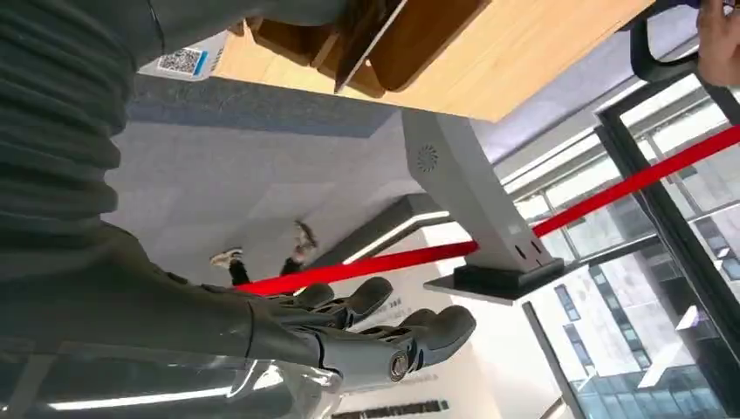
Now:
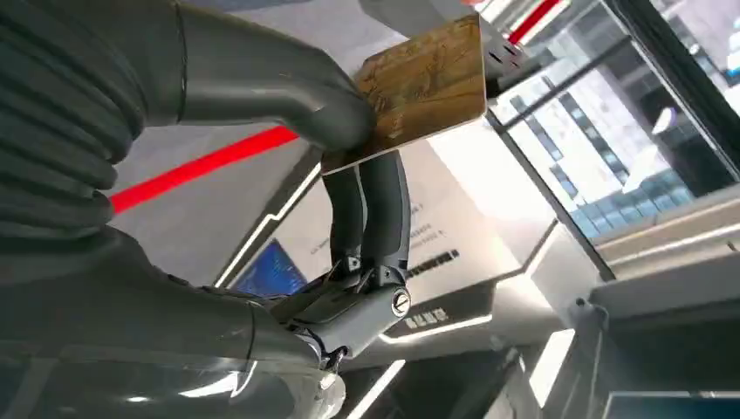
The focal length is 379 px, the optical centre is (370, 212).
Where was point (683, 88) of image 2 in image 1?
[711, 288]
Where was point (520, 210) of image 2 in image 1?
[526, 366]
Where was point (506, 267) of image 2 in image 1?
out of view
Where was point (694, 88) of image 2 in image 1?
[722, 292]
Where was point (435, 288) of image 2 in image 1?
out of view
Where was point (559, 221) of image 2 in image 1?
[566, 388]
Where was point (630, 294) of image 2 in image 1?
out of view
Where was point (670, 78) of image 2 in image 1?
[698, 274]
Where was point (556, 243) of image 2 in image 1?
[559, 413]
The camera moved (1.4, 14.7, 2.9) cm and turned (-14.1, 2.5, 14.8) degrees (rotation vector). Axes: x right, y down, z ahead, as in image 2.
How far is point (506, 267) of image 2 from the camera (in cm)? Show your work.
Same point in image 1: out of view, so can't triangulate
Estimated depth ~ 317.6 cm
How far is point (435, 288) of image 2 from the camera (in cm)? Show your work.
Same point in image 1: out of view, so can't triangulate
Estimated depth ~ 386.0 cm
